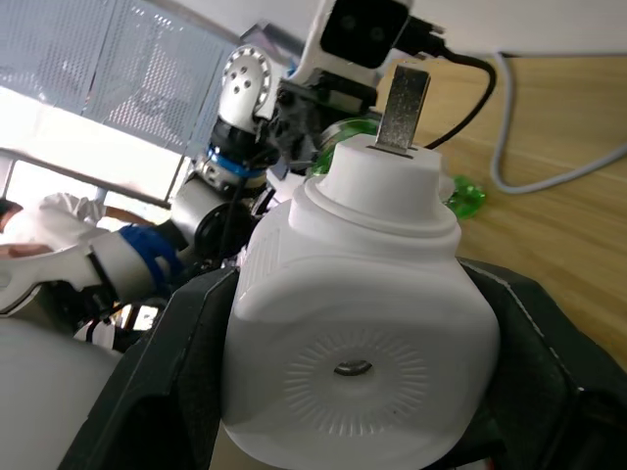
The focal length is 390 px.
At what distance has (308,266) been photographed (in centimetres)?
6.8

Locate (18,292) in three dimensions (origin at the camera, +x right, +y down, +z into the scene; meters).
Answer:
(-0.216, 0.041, 0.279)

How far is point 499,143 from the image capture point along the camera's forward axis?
1.356ft

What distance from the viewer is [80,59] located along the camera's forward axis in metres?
1.114

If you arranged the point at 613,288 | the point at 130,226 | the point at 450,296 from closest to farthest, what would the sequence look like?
the point at 450,296, the point at 613,288, the point at 130,226

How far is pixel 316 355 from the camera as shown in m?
0.075

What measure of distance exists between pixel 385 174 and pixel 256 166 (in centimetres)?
29.2

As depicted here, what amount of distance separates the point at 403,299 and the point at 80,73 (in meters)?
1.370

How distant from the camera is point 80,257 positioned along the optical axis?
1.047 feet

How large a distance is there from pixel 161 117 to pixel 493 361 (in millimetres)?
1352

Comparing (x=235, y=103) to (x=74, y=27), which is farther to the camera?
(x=74, y=27)

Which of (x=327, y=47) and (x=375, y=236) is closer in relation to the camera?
(x=375, y=236)

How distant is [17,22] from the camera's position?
41.09 inches

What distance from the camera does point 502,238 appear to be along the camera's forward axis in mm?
380

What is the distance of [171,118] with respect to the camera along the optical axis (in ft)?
4.128

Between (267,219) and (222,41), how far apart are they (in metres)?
1.291

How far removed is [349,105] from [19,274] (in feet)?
0.899

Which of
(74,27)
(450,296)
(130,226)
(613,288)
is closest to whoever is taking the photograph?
(450,296)

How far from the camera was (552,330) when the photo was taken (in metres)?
0.064

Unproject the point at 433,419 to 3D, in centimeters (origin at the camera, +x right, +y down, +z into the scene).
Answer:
(2.7, 4.0, 8.4)

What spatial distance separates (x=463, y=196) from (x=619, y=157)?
0.135 m

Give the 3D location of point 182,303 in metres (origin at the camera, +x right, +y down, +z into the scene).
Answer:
(-0.025, 0.013, 0.074)

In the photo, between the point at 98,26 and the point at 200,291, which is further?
the point at 98,26
